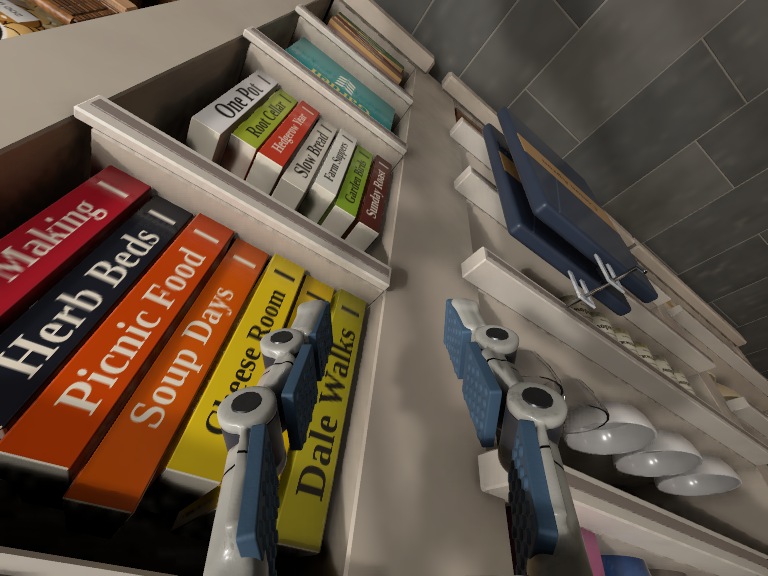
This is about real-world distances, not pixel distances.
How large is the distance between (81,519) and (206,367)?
0.392 feet

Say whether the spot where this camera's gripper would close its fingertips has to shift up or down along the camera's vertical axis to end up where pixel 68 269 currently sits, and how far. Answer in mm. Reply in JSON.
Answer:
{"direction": "up", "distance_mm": 35}

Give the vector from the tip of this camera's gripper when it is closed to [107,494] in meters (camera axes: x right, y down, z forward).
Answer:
(-0.159, 0.095, 0.056)

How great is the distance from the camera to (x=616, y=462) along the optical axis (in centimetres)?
79.1

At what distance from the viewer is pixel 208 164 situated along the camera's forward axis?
0.317 meters

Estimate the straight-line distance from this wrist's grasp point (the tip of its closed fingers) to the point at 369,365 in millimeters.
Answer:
196

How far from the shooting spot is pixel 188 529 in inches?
11.55

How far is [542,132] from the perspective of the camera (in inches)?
48.81

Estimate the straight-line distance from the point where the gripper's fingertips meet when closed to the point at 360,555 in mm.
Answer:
176

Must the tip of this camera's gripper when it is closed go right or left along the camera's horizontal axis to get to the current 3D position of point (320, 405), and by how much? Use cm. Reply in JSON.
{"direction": "left", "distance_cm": 5.6}

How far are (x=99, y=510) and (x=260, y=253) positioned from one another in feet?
0.752

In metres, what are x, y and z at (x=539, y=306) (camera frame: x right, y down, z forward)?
(0.241, 0.029, 0.529)

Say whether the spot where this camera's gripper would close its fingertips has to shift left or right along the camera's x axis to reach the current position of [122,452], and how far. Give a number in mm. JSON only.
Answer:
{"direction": "left", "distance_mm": 161}

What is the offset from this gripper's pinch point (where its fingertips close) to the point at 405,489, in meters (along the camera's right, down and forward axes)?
(0.015, 0.136, 0.129)

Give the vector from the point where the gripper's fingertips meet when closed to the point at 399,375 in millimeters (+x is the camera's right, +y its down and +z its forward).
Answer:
(13, 62, 191)

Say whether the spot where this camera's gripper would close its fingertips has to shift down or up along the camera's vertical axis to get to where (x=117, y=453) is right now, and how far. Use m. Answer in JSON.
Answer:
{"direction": "down", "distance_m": 0.078}

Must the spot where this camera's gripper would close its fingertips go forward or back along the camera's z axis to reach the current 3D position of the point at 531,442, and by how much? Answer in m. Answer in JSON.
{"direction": "back", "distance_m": 0.059}

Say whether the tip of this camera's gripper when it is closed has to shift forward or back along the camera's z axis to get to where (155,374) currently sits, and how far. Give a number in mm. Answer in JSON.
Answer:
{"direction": "forward", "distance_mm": 101}

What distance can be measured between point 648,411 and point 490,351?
2.723 ft

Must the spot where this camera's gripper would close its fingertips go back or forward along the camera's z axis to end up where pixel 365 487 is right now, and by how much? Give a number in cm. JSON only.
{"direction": "forward", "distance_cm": 11.2}
